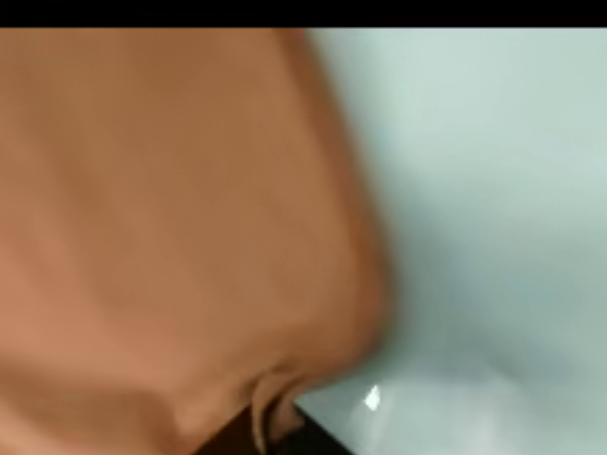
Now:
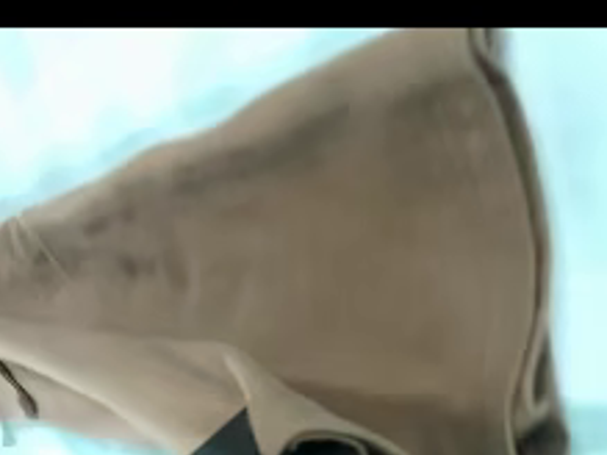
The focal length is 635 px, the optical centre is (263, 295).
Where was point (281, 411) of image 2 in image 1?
moved
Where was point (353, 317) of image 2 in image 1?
out of view
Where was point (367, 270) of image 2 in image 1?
out of view
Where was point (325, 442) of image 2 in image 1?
on the gripper
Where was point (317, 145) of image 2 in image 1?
out of view
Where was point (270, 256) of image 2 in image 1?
out of view
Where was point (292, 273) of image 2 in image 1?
out of view
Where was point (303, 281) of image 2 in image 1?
out of view
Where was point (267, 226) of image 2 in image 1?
out of view
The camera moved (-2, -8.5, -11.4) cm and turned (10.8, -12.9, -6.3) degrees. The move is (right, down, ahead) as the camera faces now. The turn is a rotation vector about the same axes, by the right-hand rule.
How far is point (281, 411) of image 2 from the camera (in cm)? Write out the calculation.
Same point in image 1: it moved, so can't triangulate
Depth by eye ≈ 18.3 cm
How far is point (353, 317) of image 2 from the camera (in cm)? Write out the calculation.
Same point in image 1: out of view, so can't triangulate
Depth by eye ≈ 24.7 cm
